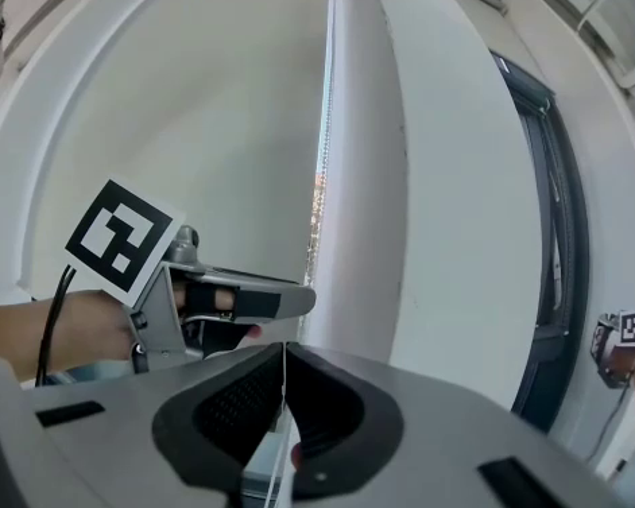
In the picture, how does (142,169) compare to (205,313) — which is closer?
(205,313)

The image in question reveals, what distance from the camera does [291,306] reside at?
16.4 cm

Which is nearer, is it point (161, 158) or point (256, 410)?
point (256, 410)

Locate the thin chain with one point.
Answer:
(325, 152)

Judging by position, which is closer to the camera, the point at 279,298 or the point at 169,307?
the point at 169,307

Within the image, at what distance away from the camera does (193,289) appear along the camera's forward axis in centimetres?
12.7

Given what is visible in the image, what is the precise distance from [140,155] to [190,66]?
219mm

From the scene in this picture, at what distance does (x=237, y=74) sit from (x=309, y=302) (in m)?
0.407

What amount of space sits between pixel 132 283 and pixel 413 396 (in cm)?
14.3

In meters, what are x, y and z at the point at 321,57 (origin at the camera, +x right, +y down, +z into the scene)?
(0.020, -0.366, 0.288)

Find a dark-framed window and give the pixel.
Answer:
(552, 247)

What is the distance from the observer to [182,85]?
267 millimetres

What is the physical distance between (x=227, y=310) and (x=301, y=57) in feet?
1.434

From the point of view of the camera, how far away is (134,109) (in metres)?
0.256

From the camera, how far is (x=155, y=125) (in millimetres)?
261

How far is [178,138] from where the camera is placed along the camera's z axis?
265 millimetres

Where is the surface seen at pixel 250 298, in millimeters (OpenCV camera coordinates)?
(-48, 33, 141)

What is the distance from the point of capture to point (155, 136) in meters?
0.261

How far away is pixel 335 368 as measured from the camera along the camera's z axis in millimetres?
81
